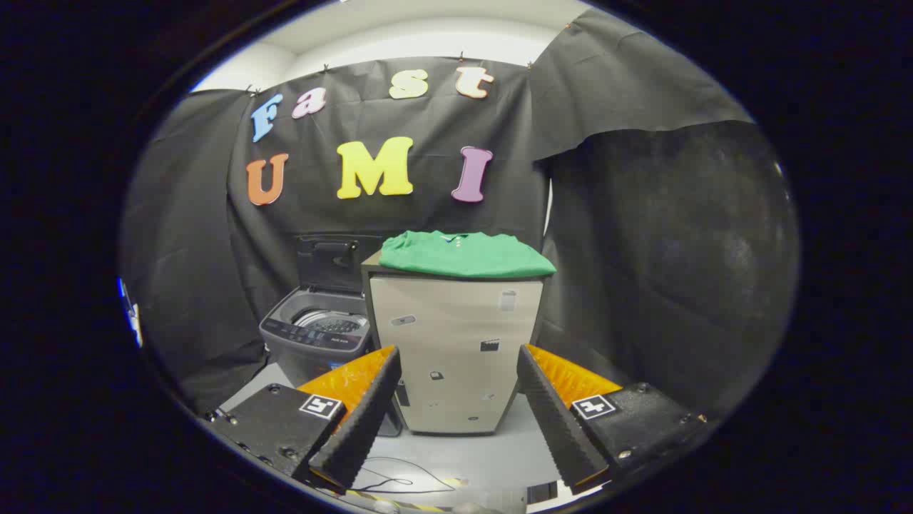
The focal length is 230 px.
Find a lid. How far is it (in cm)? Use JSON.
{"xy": [331, 252], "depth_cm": 68.5}
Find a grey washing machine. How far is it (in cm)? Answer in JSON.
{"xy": [302, 329], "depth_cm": 49.7}
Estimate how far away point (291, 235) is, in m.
0.928
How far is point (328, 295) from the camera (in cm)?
69.7
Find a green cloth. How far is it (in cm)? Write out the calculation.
Location: (480, 255)
Endpoints: (380, 250), (546, 258)
Size in the image = sqrt((546 - 380)^2 + (258 - 250)^2) = 166 px
Actual size ≈ 35.8 cm
Distance = focal length * actual size / size in the image = 230 * 35.8 / 166 = 49.6 cm
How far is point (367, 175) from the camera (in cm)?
89.2
